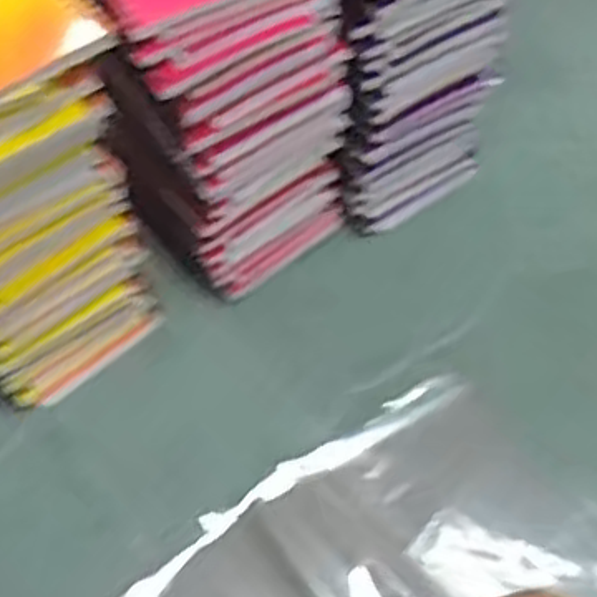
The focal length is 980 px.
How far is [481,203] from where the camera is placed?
0.613 metres

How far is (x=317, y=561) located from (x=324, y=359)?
0.117 m

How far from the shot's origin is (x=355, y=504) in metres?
0.496

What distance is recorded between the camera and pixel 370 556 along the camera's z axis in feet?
1.615

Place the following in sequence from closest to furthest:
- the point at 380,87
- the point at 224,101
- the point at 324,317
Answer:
the point at 224,101 < the point at 380,87 < the point at 324,317

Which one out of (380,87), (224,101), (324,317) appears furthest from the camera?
(324,317)

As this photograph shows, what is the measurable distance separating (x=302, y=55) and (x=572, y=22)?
11.78 inches

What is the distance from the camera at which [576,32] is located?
2.185ft

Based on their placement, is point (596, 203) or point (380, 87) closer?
point (380, 87)

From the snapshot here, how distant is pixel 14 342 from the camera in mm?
505

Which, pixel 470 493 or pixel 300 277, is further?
pixel 300 277

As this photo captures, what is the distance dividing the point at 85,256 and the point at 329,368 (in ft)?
0.496

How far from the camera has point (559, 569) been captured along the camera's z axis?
49.3 cm

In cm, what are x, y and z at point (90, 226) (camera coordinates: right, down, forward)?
(-10.5, -3.7, 49.3)

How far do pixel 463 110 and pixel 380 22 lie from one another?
109mm

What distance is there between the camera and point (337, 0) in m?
0.445

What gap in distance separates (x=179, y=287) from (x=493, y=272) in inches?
7.39

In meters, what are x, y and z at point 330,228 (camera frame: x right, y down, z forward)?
(0.020, -0.043, 0.594)

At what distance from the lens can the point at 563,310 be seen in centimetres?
57.8

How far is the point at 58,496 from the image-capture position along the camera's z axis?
1.713 ft

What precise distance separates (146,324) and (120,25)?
20.1 centimetres

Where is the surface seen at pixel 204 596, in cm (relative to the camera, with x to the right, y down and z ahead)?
(-4.5, 14.1, 48.3)
